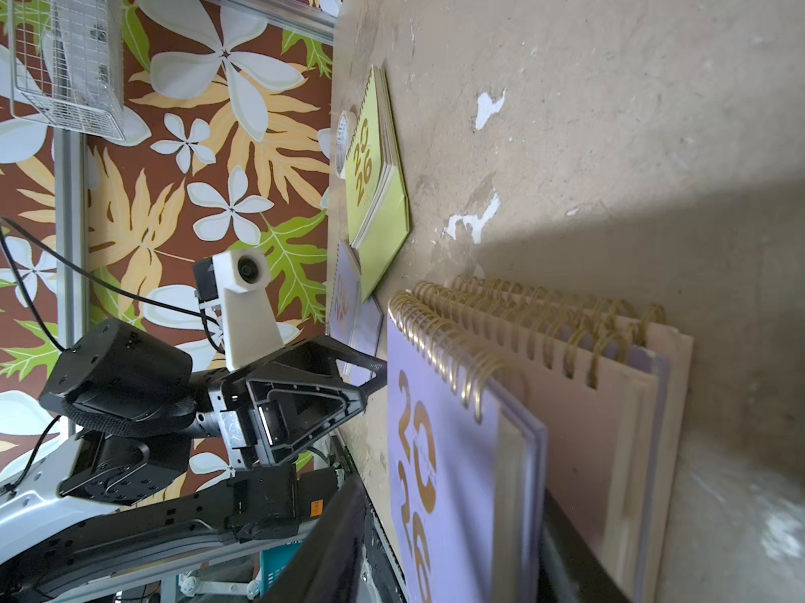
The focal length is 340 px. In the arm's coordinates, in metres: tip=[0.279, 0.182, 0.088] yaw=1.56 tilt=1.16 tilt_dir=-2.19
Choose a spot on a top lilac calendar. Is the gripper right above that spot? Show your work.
Top lilac calendar: pixel (437, 453)
Spot straight below the gripper: (457, 489)
Offset right in the picture: about -0.018 m
Offset up in the picture: about 0.004 m
Picture right, in the arm's axes = (cos(yaw), sin(yaw)) = (cos(1.56), sin(1.56)) = (0.011, 1.000)
Picture up, in the arm's axes = (-sin(yaw), cos(yaw)) = (-1.000, 0.011)
Move = offset right * picture right + offset up * picture up = -0.018 * (0.011, 1.000) + 0.004 * (-1.000, 0.011) = (-0.004, -0.018) m
Goal = tip + move = (0.279, 0.182) + (-0.004, -0.018) = (0.275, 0.164) m
Length of the move = sqrt((-0.004)^2 + (-0.018)^2) = 0.018 m
Lined up (within 0.02 m)? 0.018 < 0.02, so yes
